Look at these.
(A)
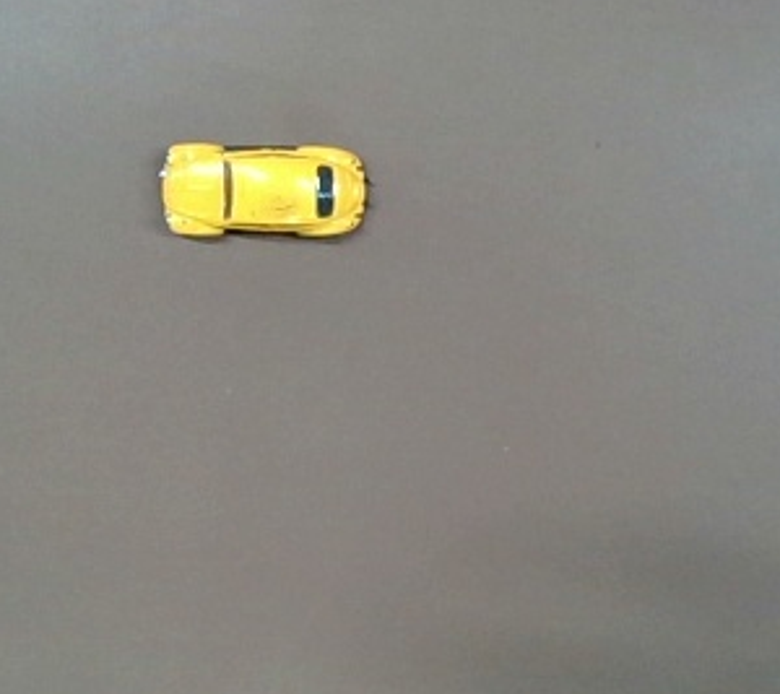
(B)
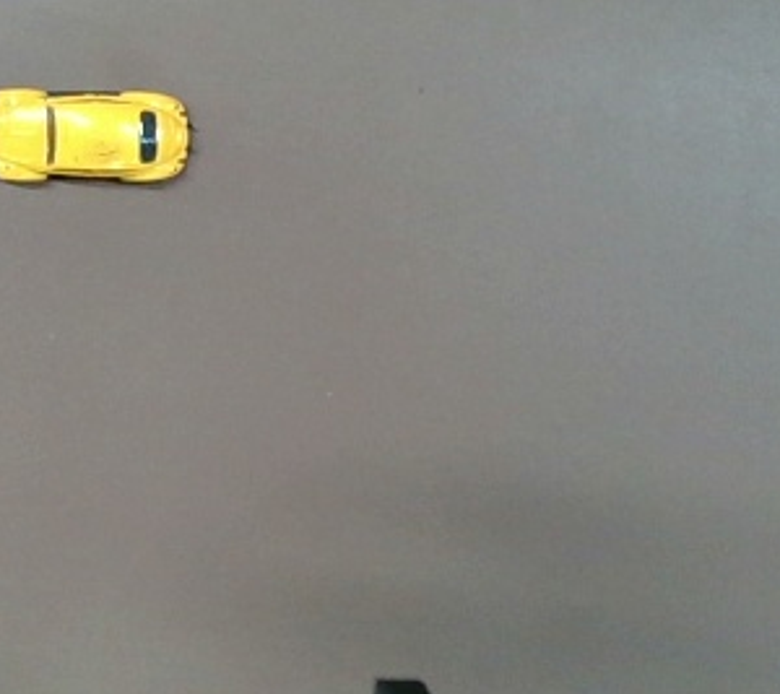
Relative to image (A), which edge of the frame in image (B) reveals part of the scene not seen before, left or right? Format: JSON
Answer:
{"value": "right"}
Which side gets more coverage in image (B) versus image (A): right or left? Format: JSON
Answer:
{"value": "right"}
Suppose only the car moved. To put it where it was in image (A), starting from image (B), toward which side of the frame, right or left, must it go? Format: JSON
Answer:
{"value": "right"}
